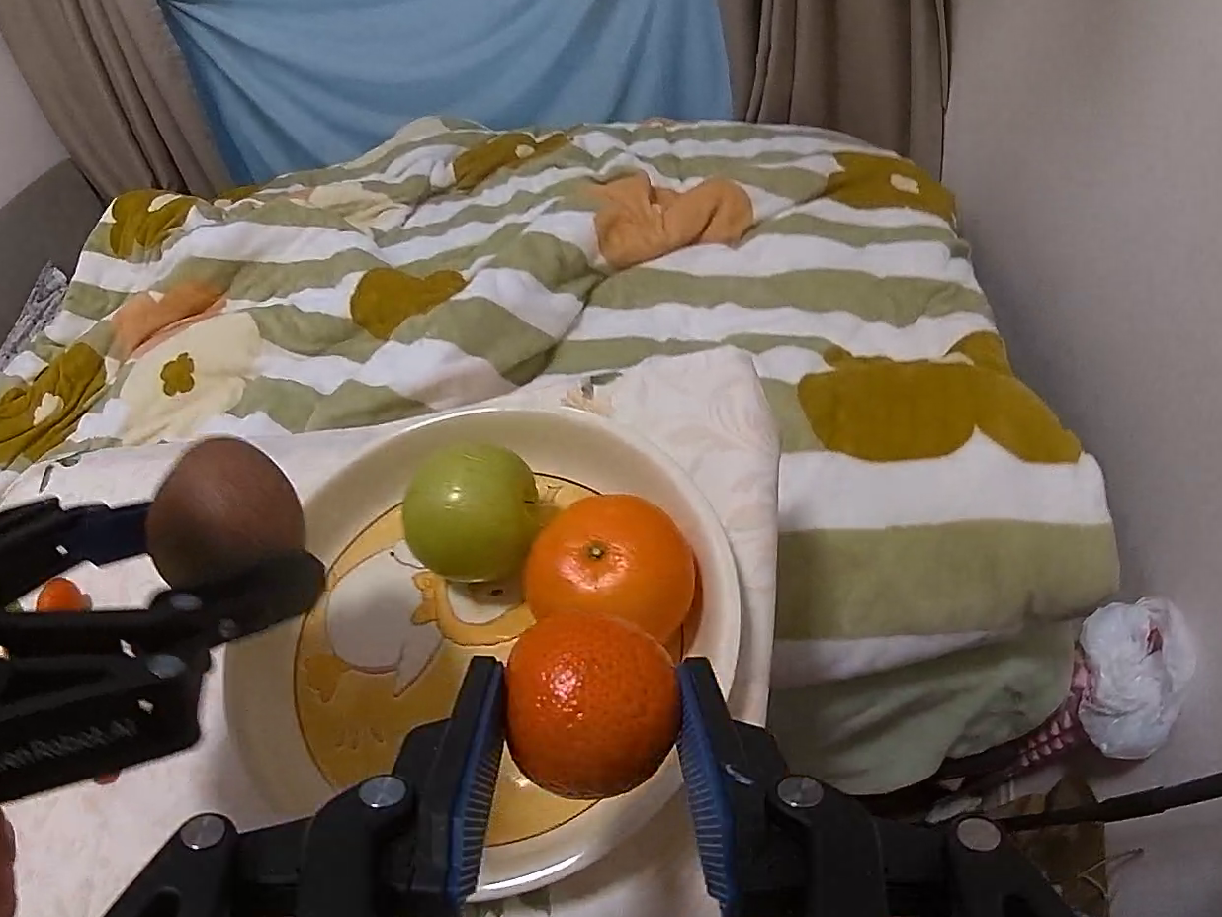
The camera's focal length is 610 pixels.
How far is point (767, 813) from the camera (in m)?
0.073
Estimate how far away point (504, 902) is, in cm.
17.9
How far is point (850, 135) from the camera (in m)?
1.005
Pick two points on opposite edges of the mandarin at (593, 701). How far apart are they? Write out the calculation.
Real span ~ 3.5 cm
Opposite edges: (593, 614), (593, 798)
Span in pixels = 798 - 614 = 184 px
